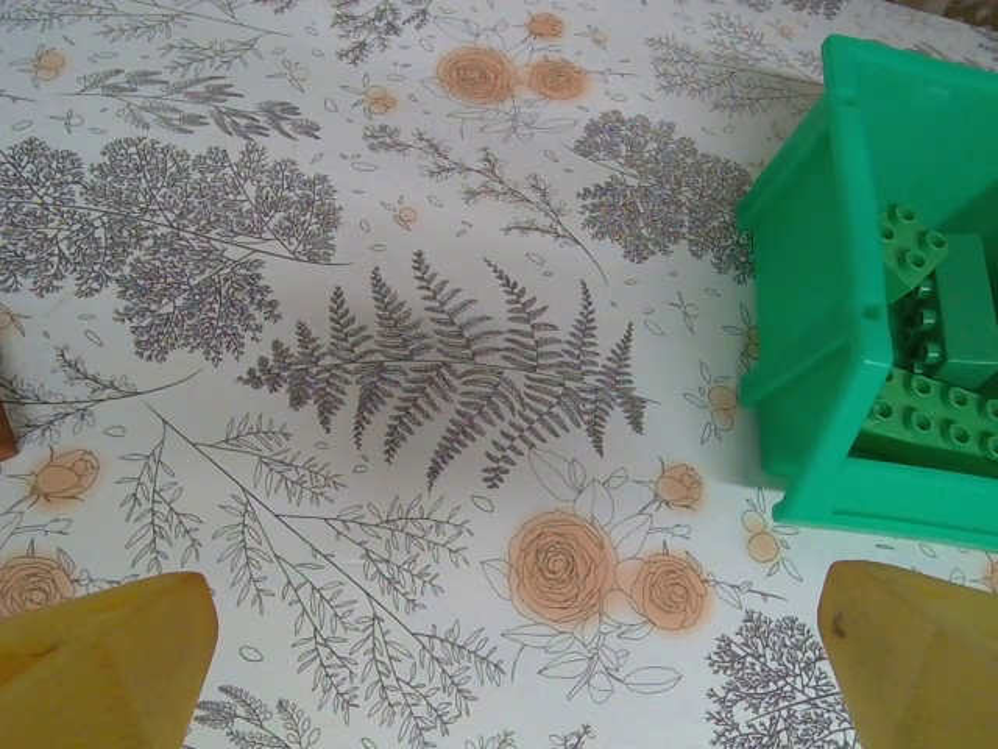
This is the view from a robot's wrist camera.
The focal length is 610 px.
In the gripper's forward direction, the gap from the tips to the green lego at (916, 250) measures 175 millimeters.
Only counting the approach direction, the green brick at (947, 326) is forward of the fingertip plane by 164 millimeters.
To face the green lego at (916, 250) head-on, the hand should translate 166 millimeters to the right and 10 millimeters up.
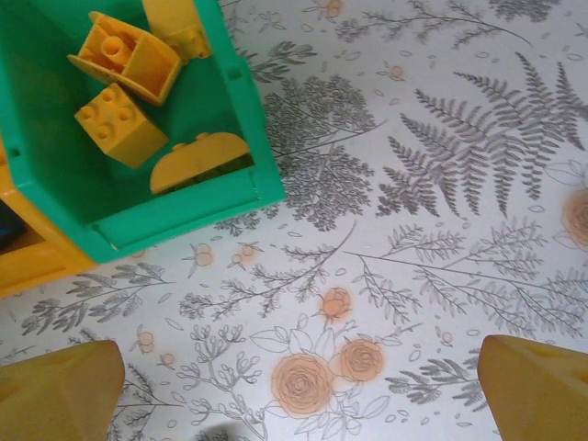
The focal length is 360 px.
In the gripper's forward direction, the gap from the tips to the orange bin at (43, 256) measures 108 millimeters.
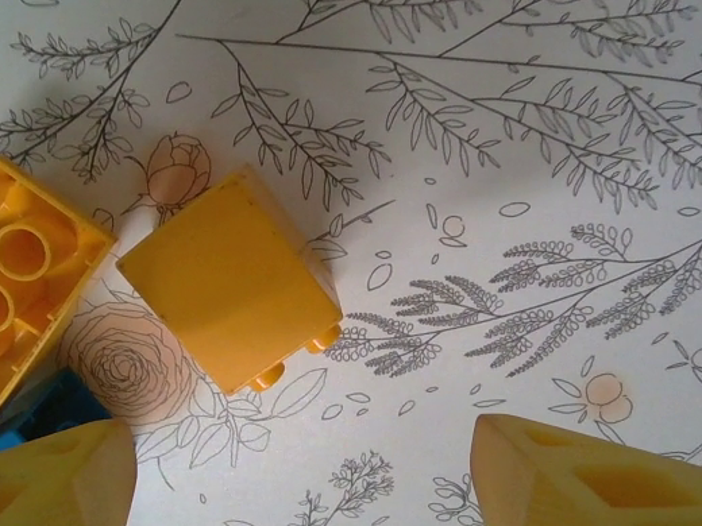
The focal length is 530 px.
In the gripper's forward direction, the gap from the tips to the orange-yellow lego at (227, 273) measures 26 millimeters.
